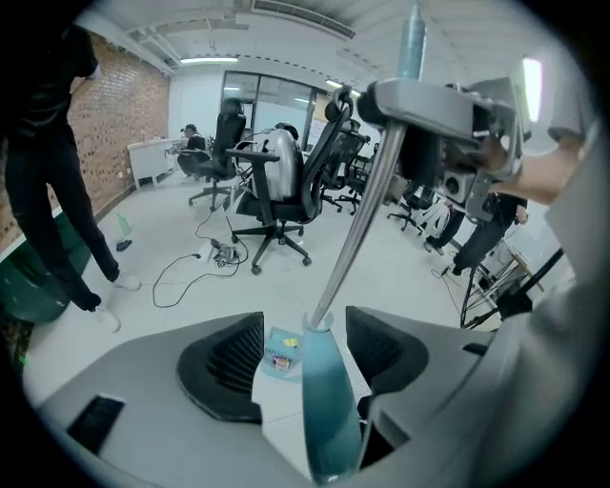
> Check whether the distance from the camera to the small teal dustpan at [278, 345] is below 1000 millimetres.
Yes.
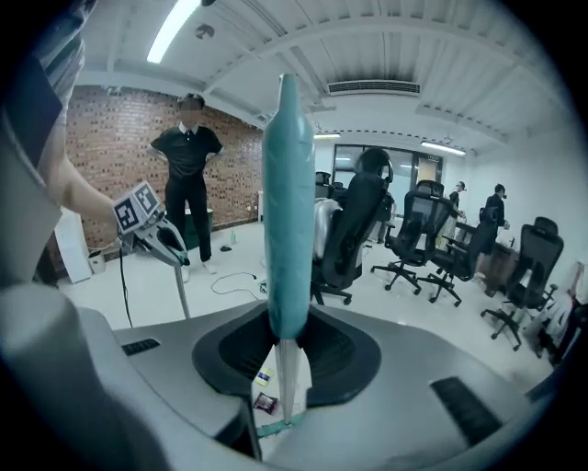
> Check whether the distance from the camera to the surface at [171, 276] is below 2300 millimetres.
Yes.
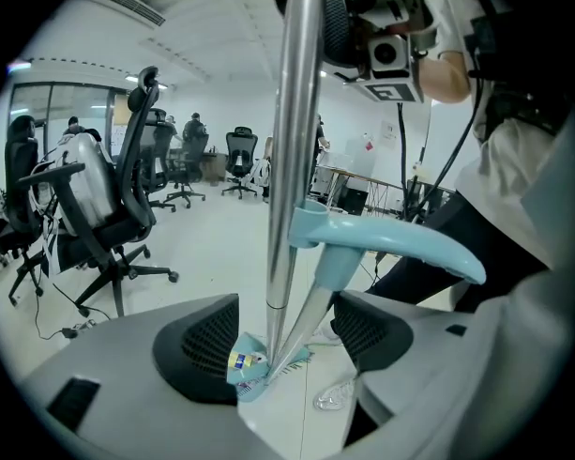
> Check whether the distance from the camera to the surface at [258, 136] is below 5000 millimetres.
Yes.
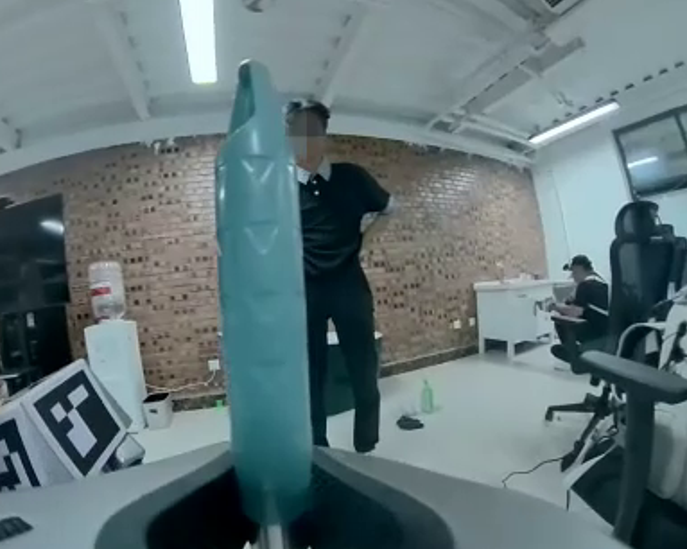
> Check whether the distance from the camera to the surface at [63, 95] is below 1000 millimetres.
No.
